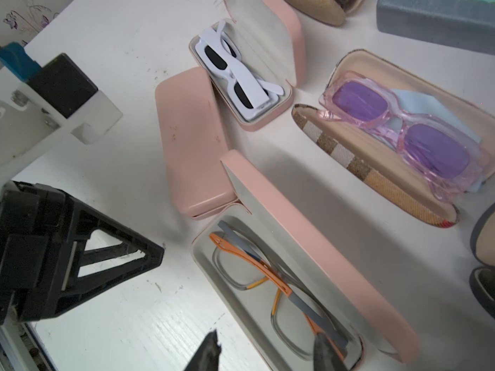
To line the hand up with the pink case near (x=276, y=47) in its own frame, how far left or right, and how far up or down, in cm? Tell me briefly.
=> You'd move 1.6 cm to the right and 12.0 cm up.
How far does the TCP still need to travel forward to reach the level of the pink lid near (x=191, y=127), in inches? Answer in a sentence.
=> Counting only the direction the gripper points, the pink lid near (x=191, y=127) is ahead of the jaw tips by 7.9 in.
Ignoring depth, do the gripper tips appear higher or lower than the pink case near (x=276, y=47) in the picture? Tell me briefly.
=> In the picture, the gripper tips appear lower than the pink case near (x=276, y=47).
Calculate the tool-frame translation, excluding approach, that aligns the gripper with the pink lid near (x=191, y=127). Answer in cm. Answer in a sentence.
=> Move the gripper 7.4 cm to the left and 4.9 cm up.
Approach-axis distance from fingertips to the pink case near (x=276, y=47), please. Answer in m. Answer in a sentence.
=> Measured along the approach axis, the fingertips are short of the pink case near (x=276, y=47) by 0.231 m.
